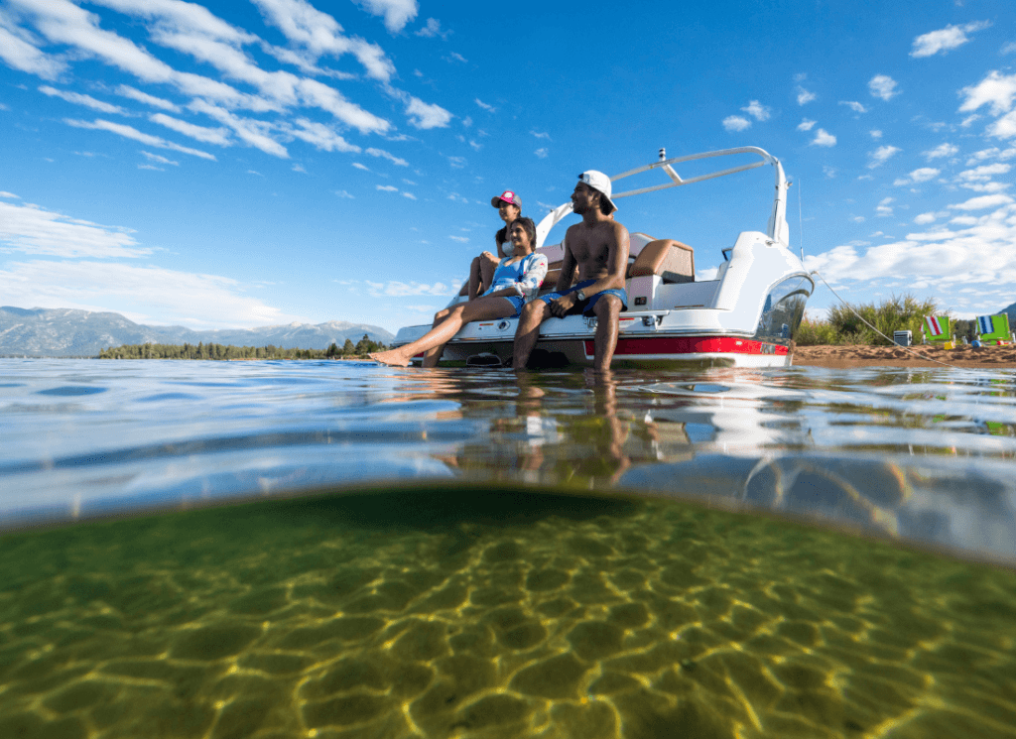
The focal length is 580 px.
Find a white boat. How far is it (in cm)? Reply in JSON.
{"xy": [670, 296], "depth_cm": 476.3}
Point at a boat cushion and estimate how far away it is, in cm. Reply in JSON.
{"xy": [666, 261], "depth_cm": 476.5}
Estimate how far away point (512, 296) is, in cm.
449.9
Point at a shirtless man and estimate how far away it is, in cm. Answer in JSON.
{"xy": [593, 273], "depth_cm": 420.1}
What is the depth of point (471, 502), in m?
1.54
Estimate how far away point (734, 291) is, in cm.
422.0
